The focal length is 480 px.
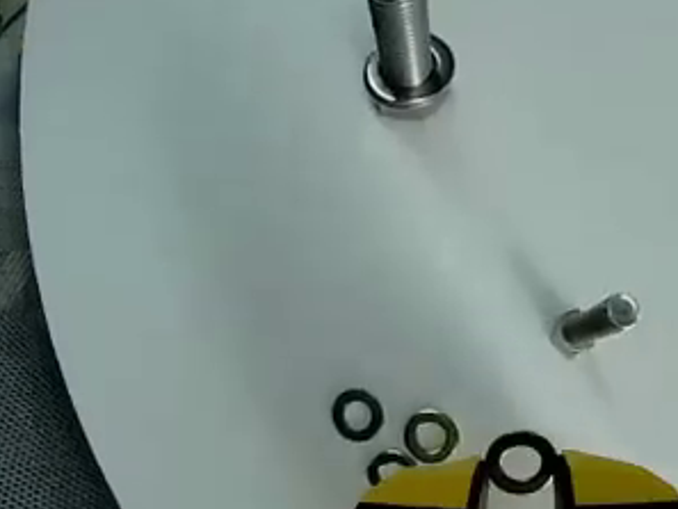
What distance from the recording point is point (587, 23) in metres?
0.186

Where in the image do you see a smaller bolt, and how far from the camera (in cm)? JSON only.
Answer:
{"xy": [601, 318], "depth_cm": 11.0}

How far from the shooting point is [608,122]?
0.173 metres

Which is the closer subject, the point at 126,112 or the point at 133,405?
the point at 133,405

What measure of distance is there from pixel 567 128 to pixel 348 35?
0.111m

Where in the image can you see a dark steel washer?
(519, 459)

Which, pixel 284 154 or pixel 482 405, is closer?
pixel 482 405

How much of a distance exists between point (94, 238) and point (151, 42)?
0.113 metres

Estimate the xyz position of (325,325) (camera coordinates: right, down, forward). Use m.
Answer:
(-0.006, 0.026, 0.183)

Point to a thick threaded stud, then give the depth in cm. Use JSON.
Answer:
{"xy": [400, 37], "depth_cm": 15.2}

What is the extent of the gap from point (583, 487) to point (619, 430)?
0.088 m

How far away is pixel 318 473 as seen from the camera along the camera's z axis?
17.1 centimetres

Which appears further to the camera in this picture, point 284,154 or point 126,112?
point 126,112

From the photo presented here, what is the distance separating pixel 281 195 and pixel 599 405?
0.149 metres

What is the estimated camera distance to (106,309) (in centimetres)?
21.2

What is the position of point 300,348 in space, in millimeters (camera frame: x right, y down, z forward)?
(-16, 35, 183)

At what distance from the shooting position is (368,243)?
0.186m

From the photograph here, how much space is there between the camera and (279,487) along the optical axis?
17.3 cm

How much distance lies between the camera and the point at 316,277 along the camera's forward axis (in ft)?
0.616

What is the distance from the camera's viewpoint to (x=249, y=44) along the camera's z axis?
22.7 centimetres
